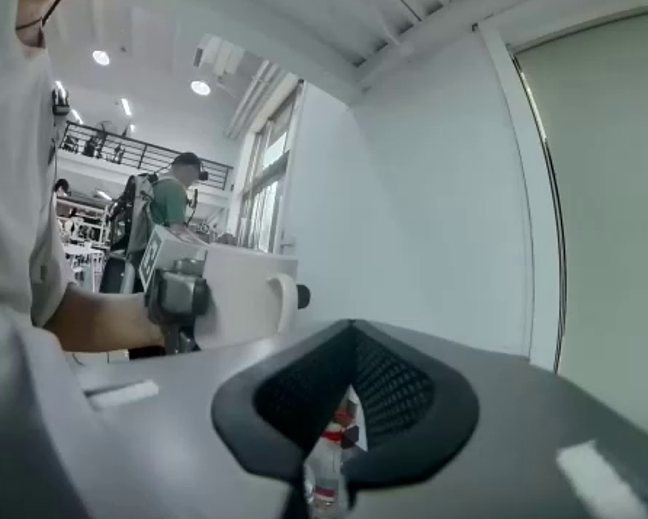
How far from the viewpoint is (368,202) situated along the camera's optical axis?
52.70 inches

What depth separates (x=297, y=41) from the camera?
3.433 ft

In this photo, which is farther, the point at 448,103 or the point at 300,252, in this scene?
the point at 300,252

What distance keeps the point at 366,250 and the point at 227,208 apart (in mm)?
5362

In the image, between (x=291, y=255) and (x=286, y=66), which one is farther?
(x=291, y=255)

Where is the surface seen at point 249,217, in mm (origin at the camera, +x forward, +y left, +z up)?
(4611, 1625, 865)

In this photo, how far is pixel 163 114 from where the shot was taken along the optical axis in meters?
4.581

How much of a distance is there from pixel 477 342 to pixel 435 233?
1.695 feet

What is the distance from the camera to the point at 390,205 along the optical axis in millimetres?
1189

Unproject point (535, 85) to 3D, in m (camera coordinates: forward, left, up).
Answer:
(0.589, -1.094, 0.860)

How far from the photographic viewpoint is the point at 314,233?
182.8cm

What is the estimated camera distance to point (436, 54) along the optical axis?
2.953 ft

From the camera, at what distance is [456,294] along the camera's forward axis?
852 millimetres

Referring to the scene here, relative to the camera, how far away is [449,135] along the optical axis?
881mm

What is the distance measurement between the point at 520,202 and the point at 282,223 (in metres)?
2.104

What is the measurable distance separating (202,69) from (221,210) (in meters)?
3.749
